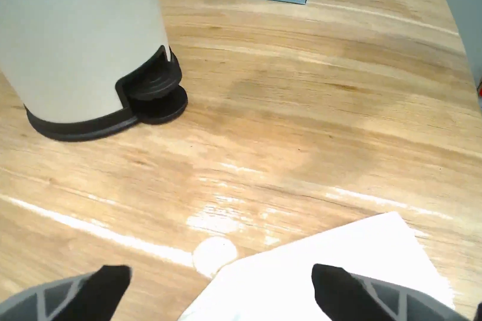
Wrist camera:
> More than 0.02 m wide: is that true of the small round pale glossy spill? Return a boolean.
True
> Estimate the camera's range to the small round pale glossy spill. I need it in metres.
Approximately 0.212 m
